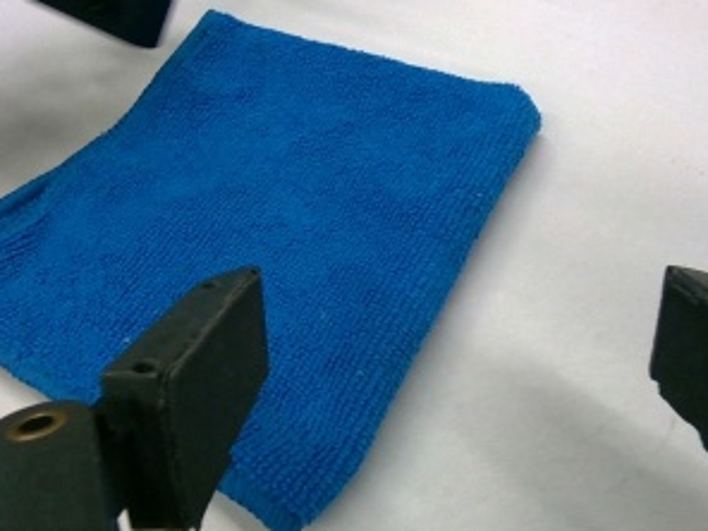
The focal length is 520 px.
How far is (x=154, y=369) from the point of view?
68 millimetres

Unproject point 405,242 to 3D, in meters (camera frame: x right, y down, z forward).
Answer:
(0.016, -0.007, 0.161)

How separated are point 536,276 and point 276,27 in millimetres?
192

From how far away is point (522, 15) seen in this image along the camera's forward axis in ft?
0.75

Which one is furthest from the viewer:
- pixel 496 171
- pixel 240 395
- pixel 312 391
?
pixel 496 171

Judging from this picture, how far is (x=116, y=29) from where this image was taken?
0.792 ft

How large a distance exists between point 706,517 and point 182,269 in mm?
159

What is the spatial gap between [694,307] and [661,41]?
17.1 centimetres

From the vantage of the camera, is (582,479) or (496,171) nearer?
(582,479)

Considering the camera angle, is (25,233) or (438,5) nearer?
(25,233)

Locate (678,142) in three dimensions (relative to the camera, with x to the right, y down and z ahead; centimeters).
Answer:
(11.2, -4.3, 16.7)

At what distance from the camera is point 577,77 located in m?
0.20

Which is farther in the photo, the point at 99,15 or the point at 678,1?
the point at 99,15

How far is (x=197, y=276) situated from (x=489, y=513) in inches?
4.39

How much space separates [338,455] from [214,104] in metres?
0.15

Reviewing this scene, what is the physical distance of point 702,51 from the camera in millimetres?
189

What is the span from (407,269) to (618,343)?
0.06m

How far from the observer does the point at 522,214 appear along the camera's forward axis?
166mm

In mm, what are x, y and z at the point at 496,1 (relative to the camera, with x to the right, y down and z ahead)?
(67, -125, 238)

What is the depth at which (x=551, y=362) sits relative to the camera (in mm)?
136

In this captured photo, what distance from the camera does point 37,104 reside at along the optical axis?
0.891 feet

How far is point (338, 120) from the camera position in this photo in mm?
198

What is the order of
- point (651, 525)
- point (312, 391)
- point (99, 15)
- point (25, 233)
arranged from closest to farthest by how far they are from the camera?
point (651, 525) → point (312, 391) → point (25, 233) → point (99, 15)
